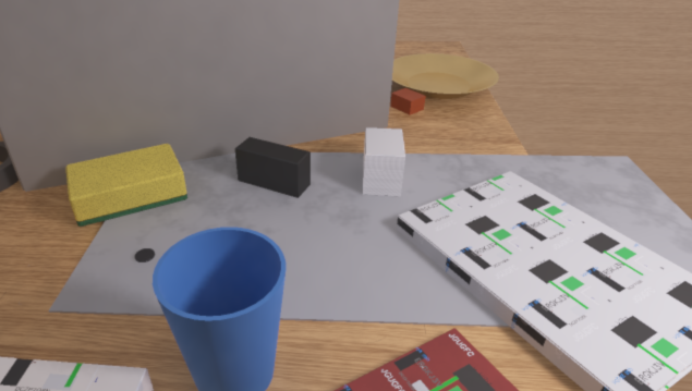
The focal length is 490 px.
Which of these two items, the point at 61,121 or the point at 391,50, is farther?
the point at 391,50

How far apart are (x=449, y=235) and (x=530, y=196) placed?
11.4 centimetres

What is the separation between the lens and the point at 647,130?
84.91 inches

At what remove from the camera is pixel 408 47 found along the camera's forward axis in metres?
0.957

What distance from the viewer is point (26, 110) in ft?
1.544

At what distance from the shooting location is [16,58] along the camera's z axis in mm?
442

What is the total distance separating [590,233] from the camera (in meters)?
0.466

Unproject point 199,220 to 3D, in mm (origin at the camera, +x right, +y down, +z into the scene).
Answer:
(-149, 26, 484)

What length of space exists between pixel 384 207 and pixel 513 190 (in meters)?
0.134

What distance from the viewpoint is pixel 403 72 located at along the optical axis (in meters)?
0.818

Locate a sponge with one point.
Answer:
(124, 184)

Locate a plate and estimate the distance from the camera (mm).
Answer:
(442,75), 825 mm

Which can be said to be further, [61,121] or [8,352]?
[61,121]

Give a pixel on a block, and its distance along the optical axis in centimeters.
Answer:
[408, 101], 69.7 centimeters

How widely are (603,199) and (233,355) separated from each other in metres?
0.434

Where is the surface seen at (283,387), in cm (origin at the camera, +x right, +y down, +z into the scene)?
(-4.4, 13.3, 34.0)

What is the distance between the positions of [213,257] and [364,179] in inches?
9.06

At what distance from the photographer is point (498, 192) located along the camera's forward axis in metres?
0.516

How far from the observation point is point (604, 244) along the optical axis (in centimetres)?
45.4

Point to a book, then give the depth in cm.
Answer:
(577, 289), 40.7 cm
